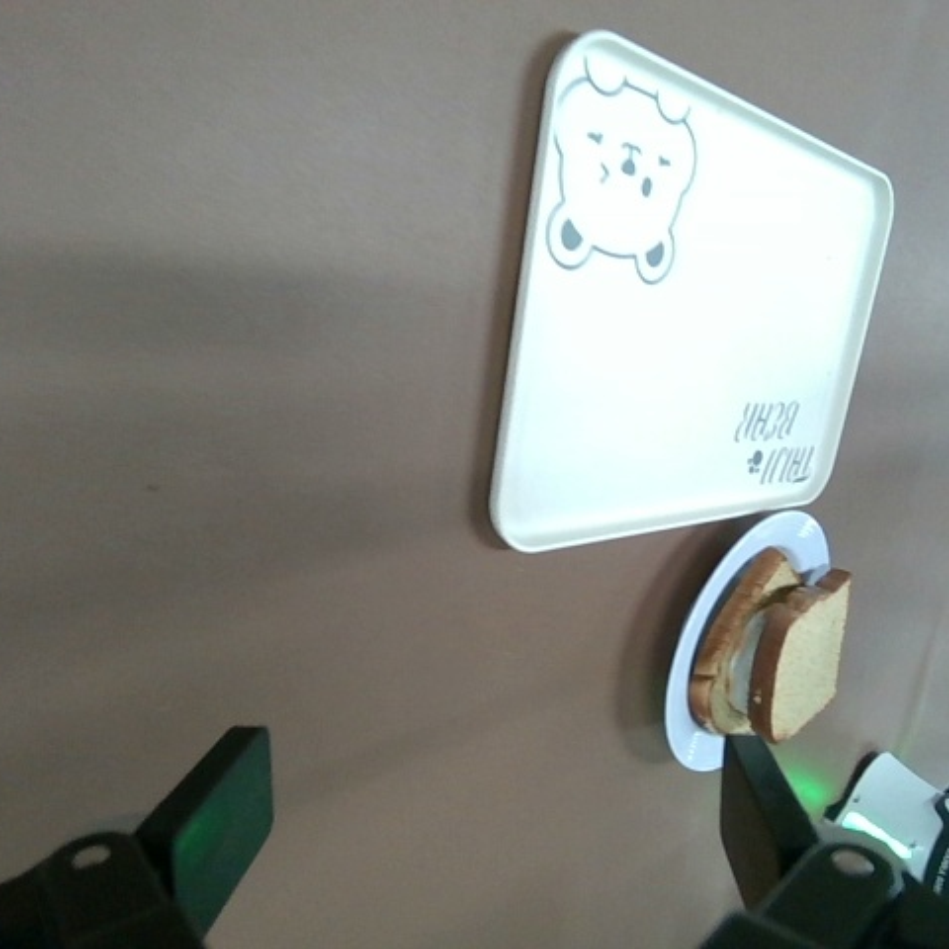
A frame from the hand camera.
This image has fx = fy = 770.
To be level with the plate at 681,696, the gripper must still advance 0.38 m.
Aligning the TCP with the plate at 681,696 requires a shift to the right.
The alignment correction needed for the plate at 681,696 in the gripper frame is 0.11 m right and 0.12 m down.
